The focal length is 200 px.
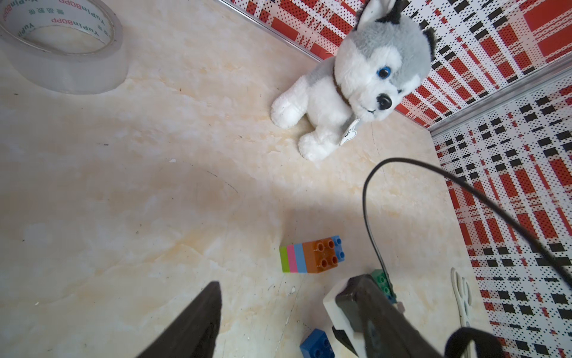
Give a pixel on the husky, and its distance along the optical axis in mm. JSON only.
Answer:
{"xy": [365, 71], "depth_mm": 240}

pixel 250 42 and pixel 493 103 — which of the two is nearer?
pixel 250 42

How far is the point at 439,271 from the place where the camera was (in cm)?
48.3

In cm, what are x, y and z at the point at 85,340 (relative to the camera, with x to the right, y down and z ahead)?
(-17.0, 12.8, 16.7)

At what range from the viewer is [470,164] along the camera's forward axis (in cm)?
68.8

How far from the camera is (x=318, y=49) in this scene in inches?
20.89

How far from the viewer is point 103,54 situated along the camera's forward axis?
20.1 centimetres

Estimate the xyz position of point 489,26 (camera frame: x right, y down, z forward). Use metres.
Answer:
(0.476, -0.335, 0.477)

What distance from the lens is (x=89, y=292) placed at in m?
0.18

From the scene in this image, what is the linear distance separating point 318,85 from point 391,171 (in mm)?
326

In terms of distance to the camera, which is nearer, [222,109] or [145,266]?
[145,266]

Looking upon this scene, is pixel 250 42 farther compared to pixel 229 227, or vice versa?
pixel 250 42

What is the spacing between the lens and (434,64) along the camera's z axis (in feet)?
1.86

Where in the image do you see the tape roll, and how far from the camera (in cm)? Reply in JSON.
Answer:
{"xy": [77, 78], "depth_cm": 20.1}

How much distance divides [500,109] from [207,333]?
94.8 centimetres

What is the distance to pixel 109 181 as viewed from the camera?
0.21 metres

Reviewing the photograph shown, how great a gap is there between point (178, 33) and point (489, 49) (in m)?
0.74

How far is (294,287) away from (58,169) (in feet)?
0.94

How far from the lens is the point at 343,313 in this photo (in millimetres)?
170
